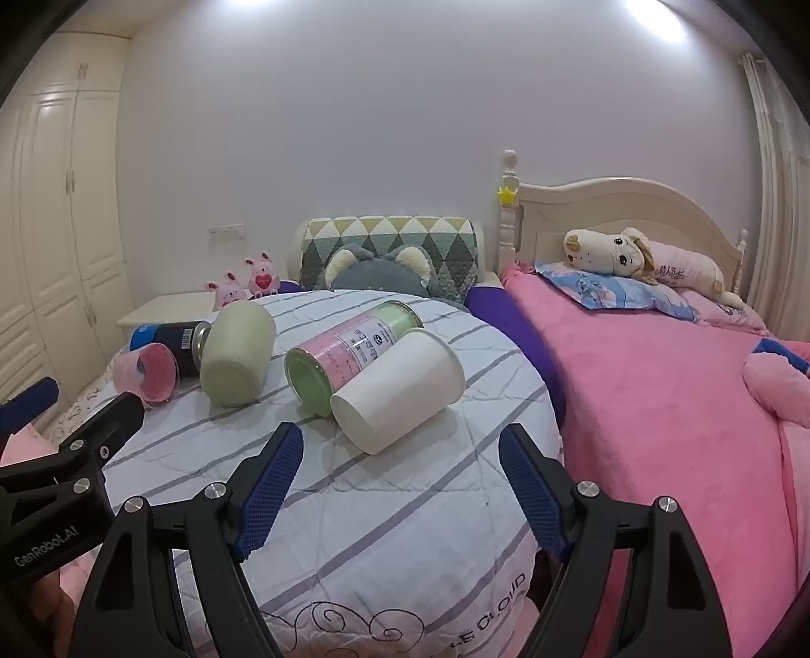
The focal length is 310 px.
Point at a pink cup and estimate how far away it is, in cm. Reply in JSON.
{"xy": [147, 371], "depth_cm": 23.9}
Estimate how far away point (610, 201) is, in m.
1.011
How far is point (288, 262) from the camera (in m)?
1.145
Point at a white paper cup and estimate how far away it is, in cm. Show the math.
Position in the image: (417, 378)
Endpoints: (341, 426), (453, 351)
Apparent size = √((453 − 341)² + (426 − 351)²) = 135 px
True size ≈ 9.9 cm
Depth = focal length × true size ÷ apparent size = 310 × 9.9 ÷ 135 = 22.7 cm
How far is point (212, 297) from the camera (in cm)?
134.9
